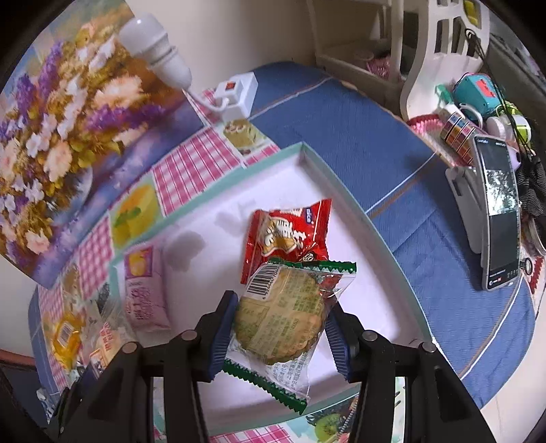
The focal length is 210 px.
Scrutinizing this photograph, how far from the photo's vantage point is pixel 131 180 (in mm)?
290

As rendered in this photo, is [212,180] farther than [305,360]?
Yes

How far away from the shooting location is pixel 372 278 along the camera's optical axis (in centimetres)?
17.3

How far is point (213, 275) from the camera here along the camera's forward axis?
0.205 metres

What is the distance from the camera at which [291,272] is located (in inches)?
4.22

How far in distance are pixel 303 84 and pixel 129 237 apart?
1.233 ft

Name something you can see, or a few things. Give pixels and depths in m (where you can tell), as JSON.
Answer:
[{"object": "green-edged biscuit packet", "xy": [283, 324], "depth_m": 0.089}, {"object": "blue cover", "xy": [358, 136], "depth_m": 0.229}, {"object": "colour cube", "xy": [459, 138]}, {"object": "phone", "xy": [500, 215]}]

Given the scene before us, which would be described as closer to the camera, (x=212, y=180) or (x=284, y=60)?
(x=212, y=180)

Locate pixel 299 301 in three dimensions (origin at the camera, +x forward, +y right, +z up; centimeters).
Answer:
(9.4, 1.1, -2.8)

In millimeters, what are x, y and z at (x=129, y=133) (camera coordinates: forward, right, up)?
(236, -231, 168)

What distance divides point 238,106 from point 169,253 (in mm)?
229

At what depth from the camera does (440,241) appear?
0.168 metres

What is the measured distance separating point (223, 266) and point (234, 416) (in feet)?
0.528

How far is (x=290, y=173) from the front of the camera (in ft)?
0.743

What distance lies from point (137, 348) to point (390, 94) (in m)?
0.448

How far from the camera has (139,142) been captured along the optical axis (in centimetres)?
25.5

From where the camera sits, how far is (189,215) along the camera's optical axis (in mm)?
223
